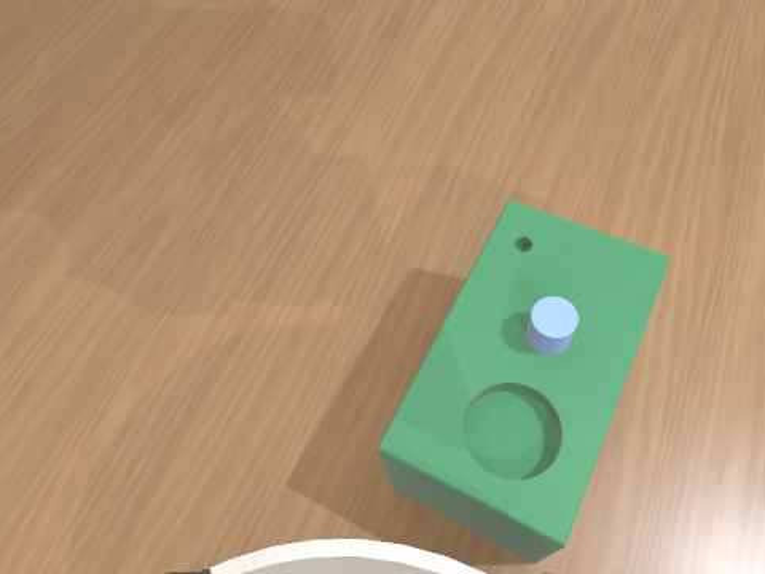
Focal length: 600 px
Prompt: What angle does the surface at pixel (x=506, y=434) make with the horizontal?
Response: around 0°

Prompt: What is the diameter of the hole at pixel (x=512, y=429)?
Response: around 2.2cm

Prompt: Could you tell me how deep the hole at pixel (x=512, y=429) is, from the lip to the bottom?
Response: around 0.6cm

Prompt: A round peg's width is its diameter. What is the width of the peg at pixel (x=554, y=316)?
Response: around 1.0cm

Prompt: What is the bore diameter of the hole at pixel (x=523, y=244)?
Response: around 0.5cm

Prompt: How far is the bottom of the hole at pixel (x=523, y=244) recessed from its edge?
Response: around 0.4cm

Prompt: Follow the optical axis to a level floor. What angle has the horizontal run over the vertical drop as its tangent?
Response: around 29°

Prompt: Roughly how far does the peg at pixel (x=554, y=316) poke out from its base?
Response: around 1.0cm

